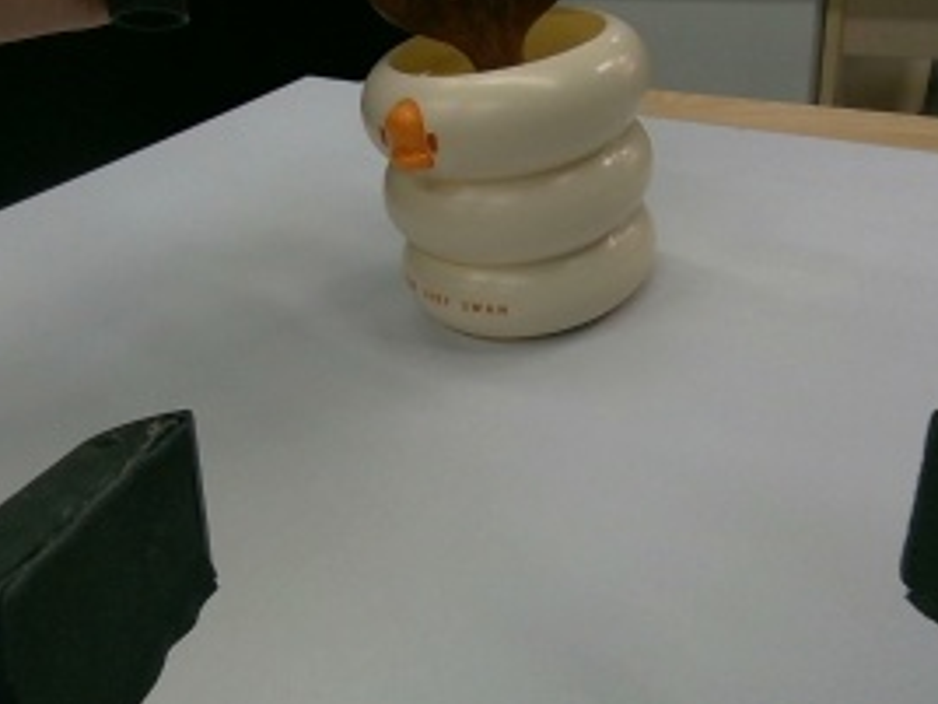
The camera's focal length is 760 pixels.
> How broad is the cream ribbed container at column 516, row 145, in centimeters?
Probably around 10 centimeters.
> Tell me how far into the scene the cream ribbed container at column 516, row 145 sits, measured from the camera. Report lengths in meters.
It's 0.24 meters away.
